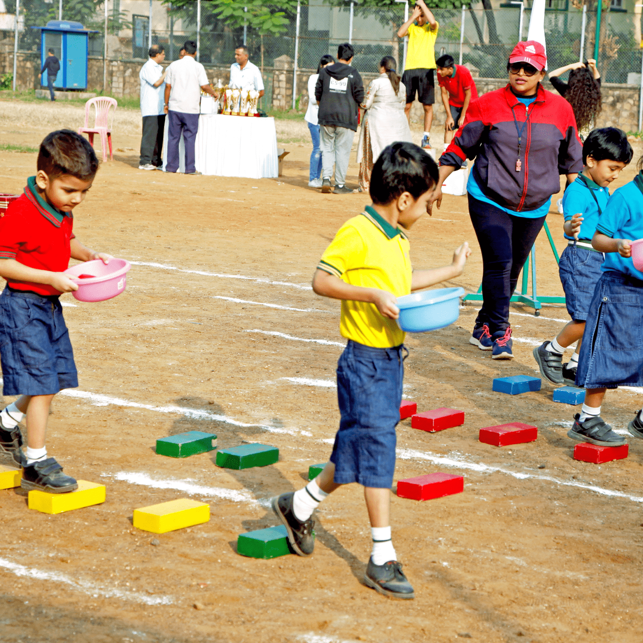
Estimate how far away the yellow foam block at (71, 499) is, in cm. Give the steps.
Edge pixels: (28, 505), (105, 489)
Actual size: about 34.9 cm
Size in the image = sqrt((105 - 28)^2 + (505 - 489)^2) = 79 px
Focal length: about 1770 px
Depth = focal length * actual size / size in the image = 1770 * 34.9 / 79 = 781.9 cm
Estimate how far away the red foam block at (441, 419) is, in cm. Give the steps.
Edge pixels: (411, 426), (464, 413)
Actual size: about 32.1 cm
Size in the image = sqrt((464 - 411)^2 + (426 - 413)^2) = 55 px
Depth = focal length * actual size / size in the image = 1770 * 32.1 / 55 = 1033.0 cm
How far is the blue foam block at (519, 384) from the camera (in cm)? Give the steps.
Edge pixels: (492, 388), (541, 381)
Actual size: about 33.9 cm
Size in the image = sqrt((541 - 492)^2 + (388 - 381)^2) = 49 px
Depth = focal length * actual size / size in the image = 1770 * 33.9 / 49 = 1224.6 cm
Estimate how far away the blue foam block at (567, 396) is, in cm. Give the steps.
Edge pixels: (553, 393), (584, 397)
Actual size: about 21.5 cm
Size in the image = sqrt((584 - 553)^2 + (397 - 393)^2) = 31 px
Depth = focal length * actual size / size in the image = 1770 * 21.5 / 31 = 1227.6 cm
